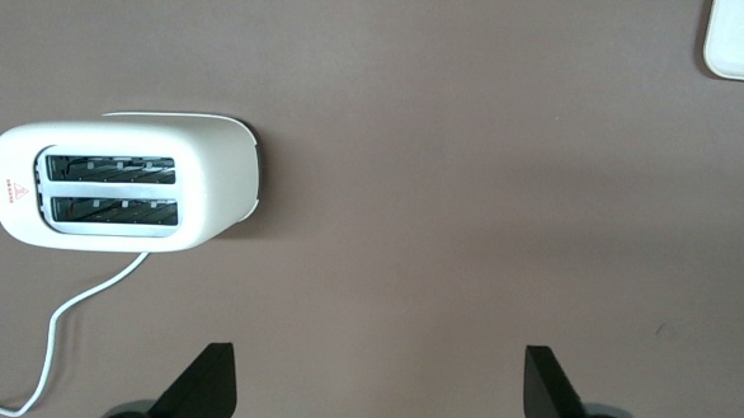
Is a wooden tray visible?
No
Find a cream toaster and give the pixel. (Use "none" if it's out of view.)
<127, 186>
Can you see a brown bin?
No
